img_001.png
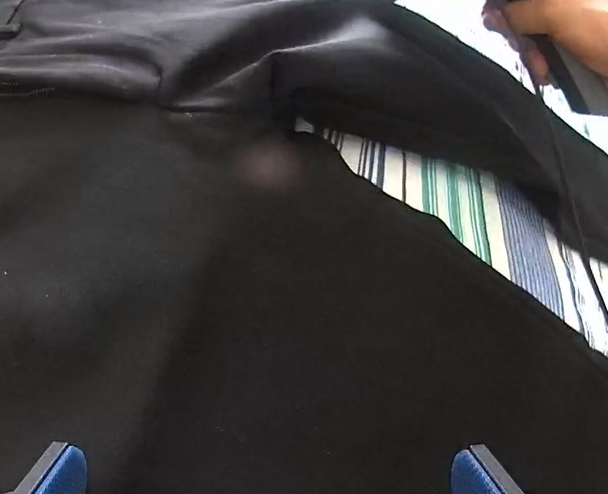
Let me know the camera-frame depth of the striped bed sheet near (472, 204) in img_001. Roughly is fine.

The z-distance from the camera to the striped bed sheet near (472, 204) in img_001 is 282 mm.

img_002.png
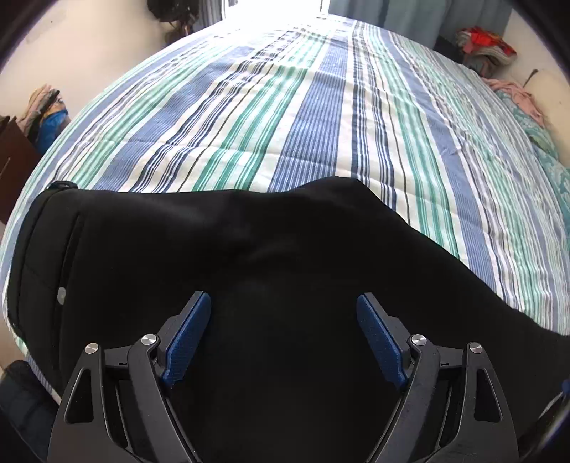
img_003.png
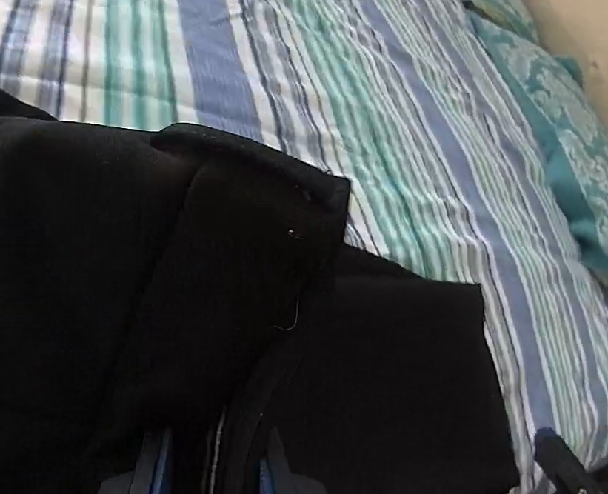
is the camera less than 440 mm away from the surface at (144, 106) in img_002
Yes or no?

Yes

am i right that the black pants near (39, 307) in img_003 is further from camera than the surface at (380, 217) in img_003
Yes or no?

No

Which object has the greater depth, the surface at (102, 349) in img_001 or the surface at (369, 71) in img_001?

Of the surface at (102, 349) in img_001 and the surface at (369, 71) in img_001, the more remote from the camera is the surface at (369, 71) in img_001.

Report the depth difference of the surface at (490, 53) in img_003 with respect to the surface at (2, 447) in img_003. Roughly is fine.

Measured from the camera, the surface at (490, 53) in img_003 sits behind the surface at (2, 447) in img_003 by 790 mm.

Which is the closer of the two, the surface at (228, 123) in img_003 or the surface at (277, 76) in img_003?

The nearer to the camera, of the surface at (228, 123) in img_003 and the surface at (277, 76) in img_003, is the surface at (228, 123) in img_003.

